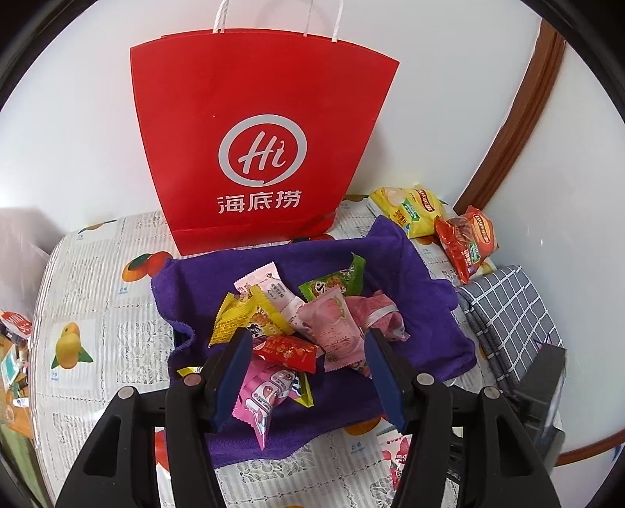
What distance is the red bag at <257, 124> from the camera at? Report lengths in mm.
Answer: That's 175 millimetres.
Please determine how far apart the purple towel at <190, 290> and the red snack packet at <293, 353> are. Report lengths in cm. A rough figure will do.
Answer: The distance is about 15 centimetres.
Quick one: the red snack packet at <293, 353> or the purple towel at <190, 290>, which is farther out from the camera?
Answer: It's the purple towel.
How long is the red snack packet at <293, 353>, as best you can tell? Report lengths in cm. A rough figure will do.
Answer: I make the red snack packet at <293, 353> about 5 centimetres.
